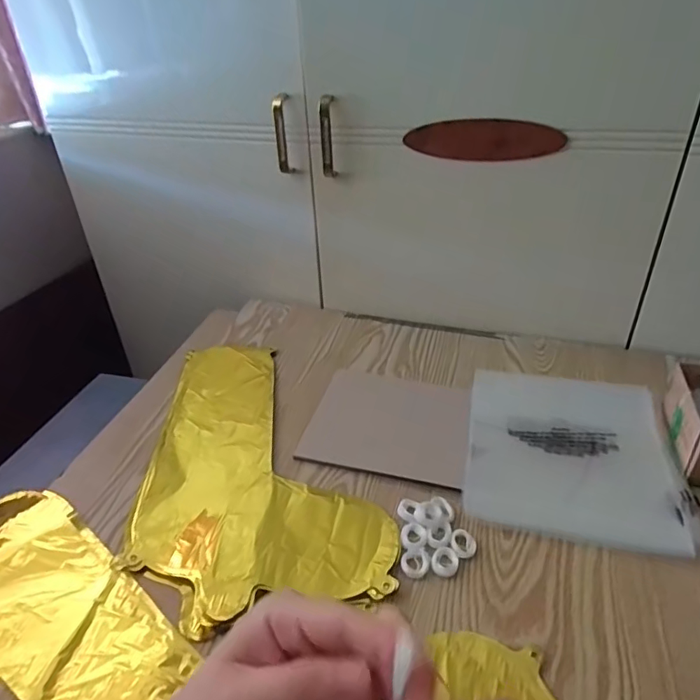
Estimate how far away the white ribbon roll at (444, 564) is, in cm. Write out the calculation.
Opposite edges: (445, 546), (445, 578)
Actual span ≈ 2.9 cm
Span in pixels = 578 − 546 = 32 px
Focal length ≈ 530 px
Distance from the camera = focal length × actual span / span in pixels = 530 × 2.9 / 32 = 48.0 cm
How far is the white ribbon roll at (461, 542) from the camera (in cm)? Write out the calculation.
Opposite edges: (463, 529), (463, 559)
Actual span ≈ 2.8 cm
Span in pixels = 559 − 529 = 30 px
Distance from the camera = focal length × actual span / span in pixels = 530 × 2.8 / 30 = 49.5 cm
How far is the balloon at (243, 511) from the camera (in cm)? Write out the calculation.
Opposite edges: (204, 349), (204, 640)
Actual span ≈ 32.6 cm
Span in pixels = 640 − 349 = 291 px
Distance from the camera = focal length × actual span / span in pixels = 530 × 32.6 / 291 = 59.4 cm
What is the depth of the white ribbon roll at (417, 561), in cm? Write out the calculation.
Opposite edges: (415, 549), (415, 579)
Actual span ≈ 2.7 cm
Span in pixels = 579 − 549 = 30 px
Distance from the camera = focal length × actual span / span in pixels = 530 × 2.7 / 30 = 47.7 cm
